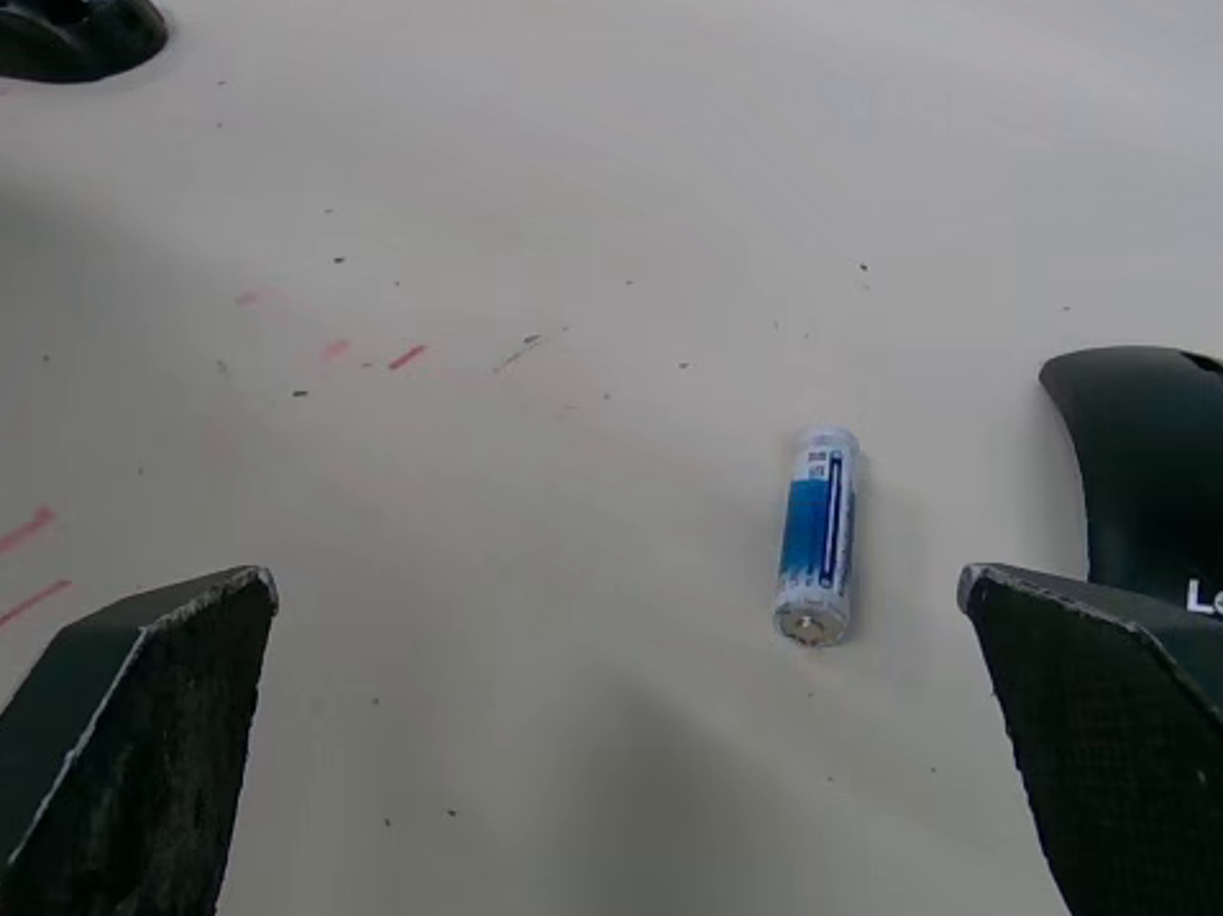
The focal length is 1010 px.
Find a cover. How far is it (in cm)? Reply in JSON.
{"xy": [1203, 495], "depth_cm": 17.9}
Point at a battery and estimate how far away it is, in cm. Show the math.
Pixel: (817, 536)
Opposite edges: (784, 534), (853, 539)
Span in the image = √((853 − 784)² + (539 − 534)²) = 69 px
Physical span ≈ 1.3 cm
Distance = focal length × physical span / span in the image = 1010 × 1.3 / 69 = 19.0 cm
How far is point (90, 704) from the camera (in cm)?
6.5
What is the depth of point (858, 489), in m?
0.21
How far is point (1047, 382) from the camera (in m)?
0.22
